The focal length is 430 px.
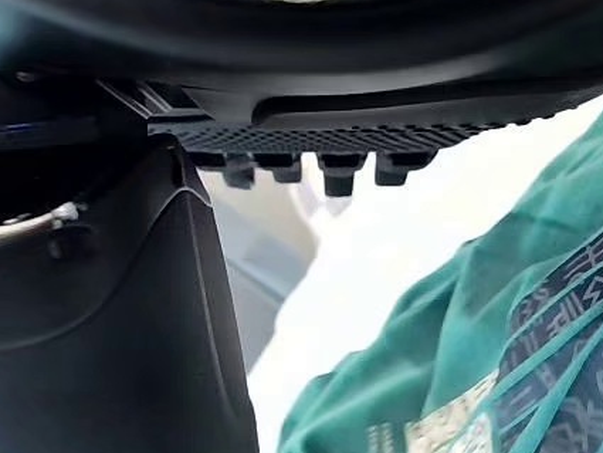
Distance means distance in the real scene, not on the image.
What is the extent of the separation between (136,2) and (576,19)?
5.4 cm

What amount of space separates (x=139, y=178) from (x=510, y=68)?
53 millimetres

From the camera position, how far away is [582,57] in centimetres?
6.2

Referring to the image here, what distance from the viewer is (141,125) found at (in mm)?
63

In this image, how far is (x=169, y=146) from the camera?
6.1 centimetres

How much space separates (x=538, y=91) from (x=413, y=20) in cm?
2.5

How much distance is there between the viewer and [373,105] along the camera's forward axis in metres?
0.068

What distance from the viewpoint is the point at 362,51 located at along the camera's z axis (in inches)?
2.14

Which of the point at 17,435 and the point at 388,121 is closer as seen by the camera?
the point at 17,435

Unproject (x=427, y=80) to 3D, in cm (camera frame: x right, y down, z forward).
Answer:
(1.8, -2.1, 6.0)

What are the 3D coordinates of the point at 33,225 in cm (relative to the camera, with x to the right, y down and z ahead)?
(-2.9, 0.0, 4.4)

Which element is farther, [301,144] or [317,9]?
[301,144]

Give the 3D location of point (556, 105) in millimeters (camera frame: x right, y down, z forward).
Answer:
(40, -19, 69)

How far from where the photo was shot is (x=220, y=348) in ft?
0.227

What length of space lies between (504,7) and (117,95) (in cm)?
5.2

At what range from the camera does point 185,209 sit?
0.062 meters

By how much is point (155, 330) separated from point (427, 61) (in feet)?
0.164

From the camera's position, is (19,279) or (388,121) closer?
(19,279)

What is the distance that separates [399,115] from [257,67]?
2.8 cm

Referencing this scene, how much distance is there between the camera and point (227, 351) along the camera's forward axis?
0.072 meters

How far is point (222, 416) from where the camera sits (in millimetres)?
70
